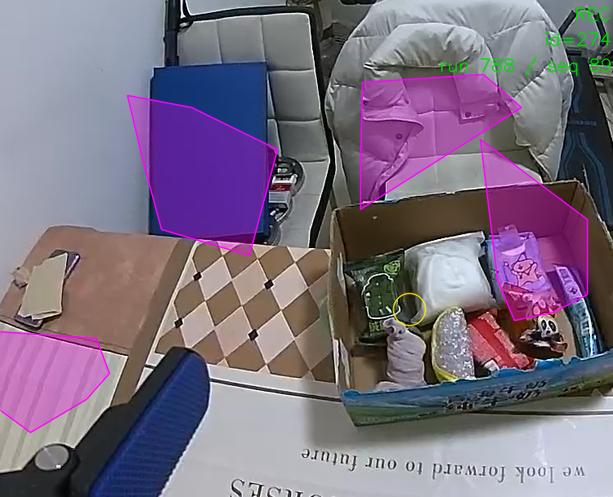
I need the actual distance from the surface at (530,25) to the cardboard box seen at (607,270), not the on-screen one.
69.4cm
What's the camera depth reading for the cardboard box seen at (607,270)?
51.3cm
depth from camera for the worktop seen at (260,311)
67.8cm
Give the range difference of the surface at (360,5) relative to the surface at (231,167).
58.5cm
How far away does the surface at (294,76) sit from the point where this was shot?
115.3cm
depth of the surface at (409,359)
52.8cm
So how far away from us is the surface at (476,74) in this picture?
103.2cm
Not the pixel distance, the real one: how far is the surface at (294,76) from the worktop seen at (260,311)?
68.5cm
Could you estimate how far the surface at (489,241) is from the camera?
61.7cm
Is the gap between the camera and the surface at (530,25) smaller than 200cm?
yes
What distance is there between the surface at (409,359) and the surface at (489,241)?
20.1cm
